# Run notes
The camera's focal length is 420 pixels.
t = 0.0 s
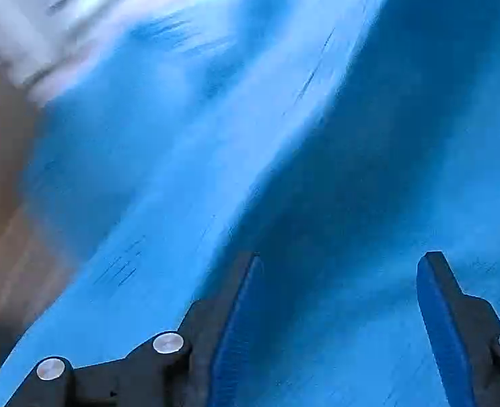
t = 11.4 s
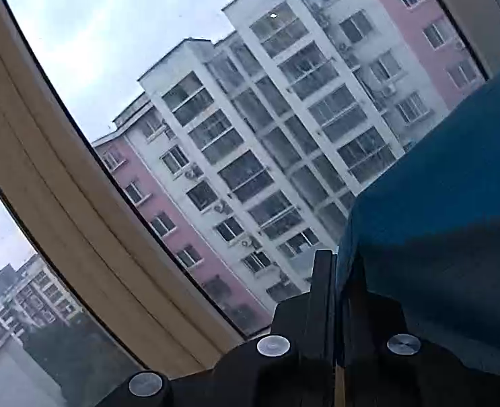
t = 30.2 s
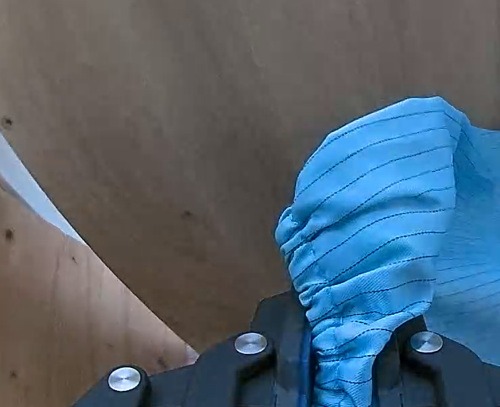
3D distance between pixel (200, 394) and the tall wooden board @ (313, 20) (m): 0.23
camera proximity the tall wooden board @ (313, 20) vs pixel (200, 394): pixel (200, 394)
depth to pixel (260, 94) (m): 0.27
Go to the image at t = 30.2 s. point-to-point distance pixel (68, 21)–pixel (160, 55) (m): 0.06
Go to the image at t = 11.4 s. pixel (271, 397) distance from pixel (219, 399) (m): 0.01
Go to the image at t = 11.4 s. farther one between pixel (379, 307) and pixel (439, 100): pixel (439, 100)
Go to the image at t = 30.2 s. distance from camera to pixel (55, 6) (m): 0.21
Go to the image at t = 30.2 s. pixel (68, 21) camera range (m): 0.21
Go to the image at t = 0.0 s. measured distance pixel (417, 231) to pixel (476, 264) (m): 0.04
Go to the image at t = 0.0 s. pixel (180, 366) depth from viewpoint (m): 0.08
